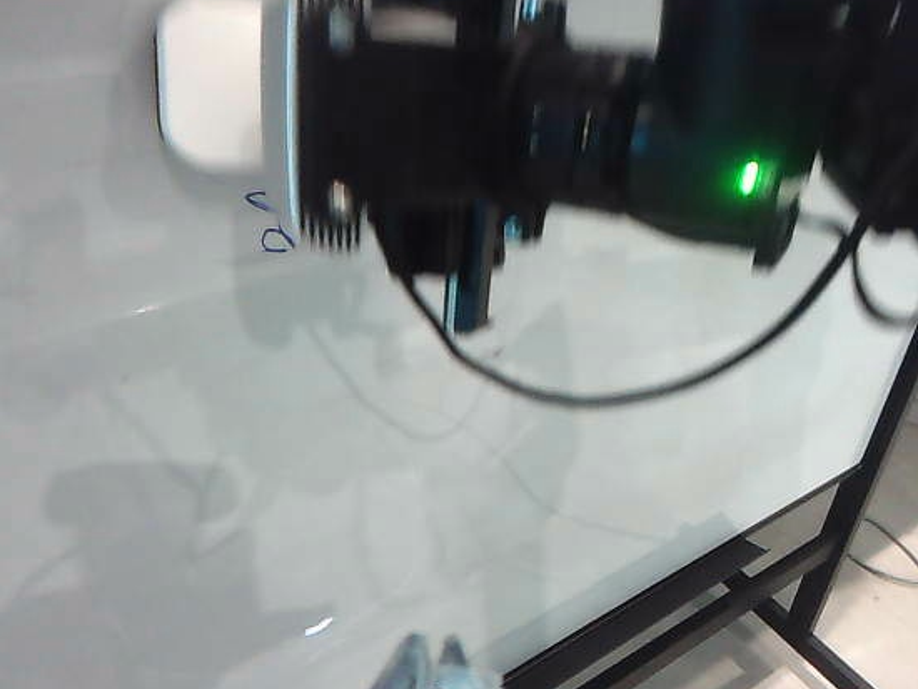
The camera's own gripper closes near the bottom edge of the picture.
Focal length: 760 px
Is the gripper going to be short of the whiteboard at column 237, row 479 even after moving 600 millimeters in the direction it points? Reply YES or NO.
NO
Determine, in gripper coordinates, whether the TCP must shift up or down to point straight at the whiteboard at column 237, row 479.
down
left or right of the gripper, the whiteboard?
left
